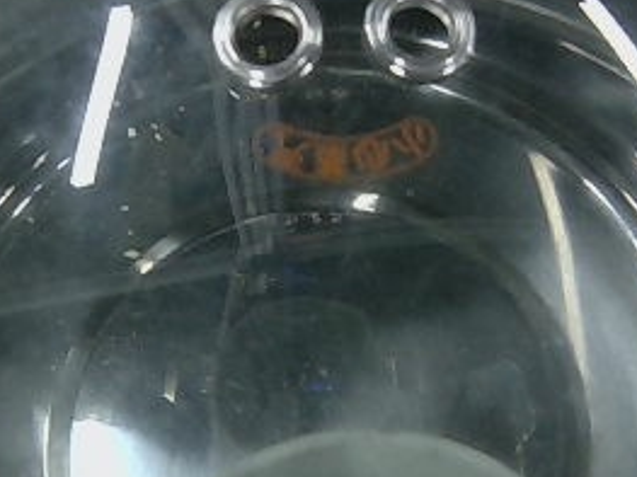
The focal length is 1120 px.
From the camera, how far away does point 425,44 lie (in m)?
0.203

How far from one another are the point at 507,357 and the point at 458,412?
0.048 ft

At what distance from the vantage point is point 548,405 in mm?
225

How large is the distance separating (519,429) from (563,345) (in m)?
0.019

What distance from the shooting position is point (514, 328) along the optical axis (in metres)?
0.224

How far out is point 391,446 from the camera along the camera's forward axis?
0.518 ft

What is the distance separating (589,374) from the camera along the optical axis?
22.4cm

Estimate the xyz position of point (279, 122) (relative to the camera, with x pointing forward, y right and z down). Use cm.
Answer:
(20.9, -0.7, -2.2)

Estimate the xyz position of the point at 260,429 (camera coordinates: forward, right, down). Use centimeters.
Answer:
(21.7, -1.1, 3.7)

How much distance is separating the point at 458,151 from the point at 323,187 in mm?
27

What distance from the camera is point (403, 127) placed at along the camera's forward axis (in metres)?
0.211

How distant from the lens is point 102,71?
201mm

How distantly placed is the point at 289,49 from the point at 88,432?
8.5 cm

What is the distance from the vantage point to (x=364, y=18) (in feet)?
0.658

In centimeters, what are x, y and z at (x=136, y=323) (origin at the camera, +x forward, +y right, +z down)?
(21.9, -3.6, 1.7)

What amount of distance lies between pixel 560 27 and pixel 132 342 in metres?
0.100

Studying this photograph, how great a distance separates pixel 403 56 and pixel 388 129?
1.4cm

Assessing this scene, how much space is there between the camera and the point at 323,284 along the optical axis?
21.9cm
